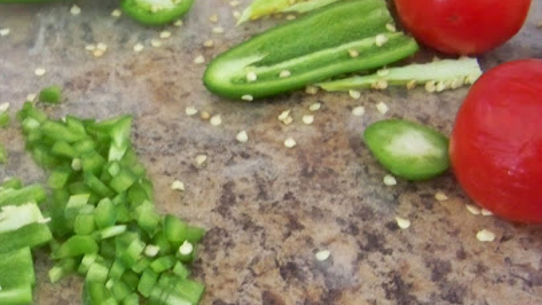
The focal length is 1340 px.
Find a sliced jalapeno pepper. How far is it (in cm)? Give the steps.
Pixel: (311, 50)
Endpoints: (204, 82), (410, 36)
Size in pixels = sqrt((410 - 204)^2 + (82 - 36)^2) = 211 px
True size: about 6.7 cm
Distance from the camera = focal length * true size / size in pixels = 1340 * 6.7 / 211 = 42.5 cm
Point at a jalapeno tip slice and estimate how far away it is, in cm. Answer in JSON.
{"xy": [158, 0], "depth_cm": 44.8}
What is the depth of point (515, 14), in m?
0.41
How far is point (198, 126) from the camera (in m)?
0.42
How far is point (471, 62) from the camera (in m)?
0.42
